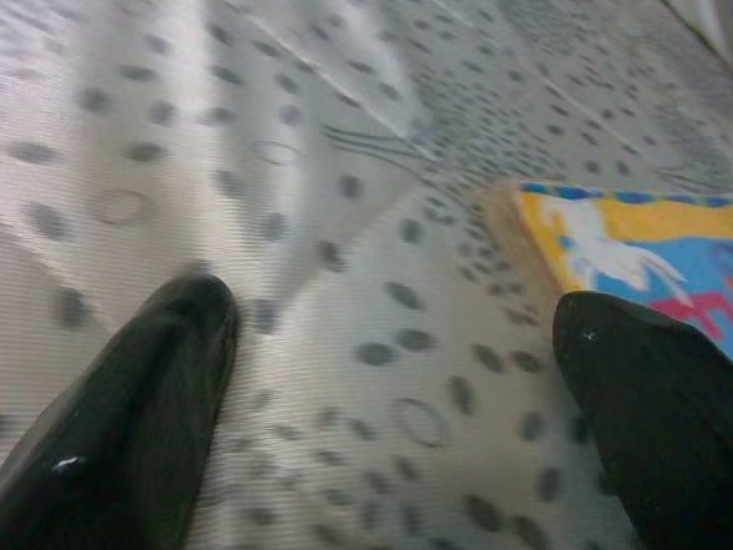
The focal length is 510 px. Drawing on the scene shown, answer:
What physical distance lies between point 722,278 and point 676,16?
0.24m

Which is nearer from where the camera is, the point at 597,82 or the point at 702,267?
the point at 702,267

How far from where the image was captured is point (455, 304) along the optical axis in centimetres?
10.8

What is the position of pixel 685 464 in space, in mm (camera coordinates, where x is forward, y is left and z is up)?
(66, -42, -25)

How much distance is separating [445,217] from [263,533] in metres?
0.08

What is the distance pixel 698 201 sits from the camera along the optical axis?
0.571ft

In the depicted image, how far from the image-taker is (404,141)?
13.5 cm

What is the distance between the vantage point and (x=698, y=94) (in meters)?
0.24

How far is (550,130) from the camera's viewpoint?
0.560ft

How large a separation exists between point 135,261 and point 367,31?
11.0 cm

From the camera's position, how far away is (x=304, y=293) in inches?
3.93

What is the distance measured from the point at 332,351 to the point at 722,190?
0.569ft

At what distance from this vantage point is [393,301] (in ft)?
0.34

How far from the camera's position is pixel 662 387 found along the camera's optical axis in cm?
6.9

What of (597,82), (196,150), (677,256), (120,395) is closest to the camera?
(120,395)

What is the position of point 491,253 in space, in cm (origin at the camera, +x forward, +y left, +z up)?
(12.2, -3.0, 0.5)

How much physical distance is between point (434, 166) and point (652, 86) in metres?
0.15

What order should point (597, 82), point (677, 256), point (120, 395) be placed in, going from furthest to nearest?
point (597, 82) > point (677, 256) > point (120, 395)

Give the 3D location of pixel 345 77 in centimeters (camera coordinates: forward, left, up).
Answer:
(14.0, 0.6, 5.5)

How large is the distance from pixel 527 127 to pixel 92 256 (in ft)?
0.45

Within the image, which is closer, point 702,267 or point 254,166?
point 254,166

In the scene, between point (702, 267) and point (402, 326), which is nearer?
point (402, 326)

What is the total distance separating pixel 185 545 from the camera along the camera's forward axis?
7.5cm
